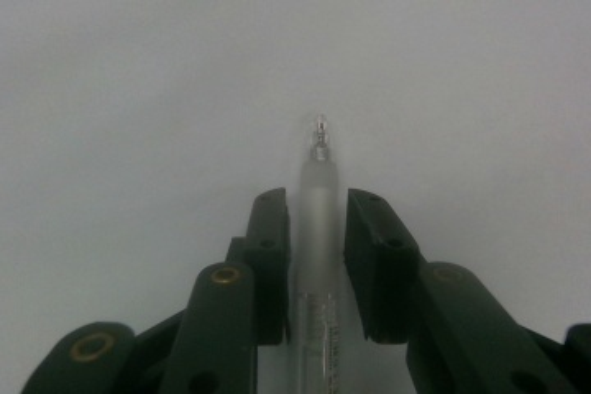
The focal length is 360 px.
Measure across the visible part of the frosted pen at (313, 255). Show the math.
True span ~ 1.1 cm
Edge pixels: (298, 255), (339, 255)
Span in pixels = 339 - 298 = 41 px
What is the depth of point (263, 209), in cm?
8.8
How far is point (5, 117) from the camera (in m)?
0.117
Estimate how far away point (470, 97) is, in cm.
12.0
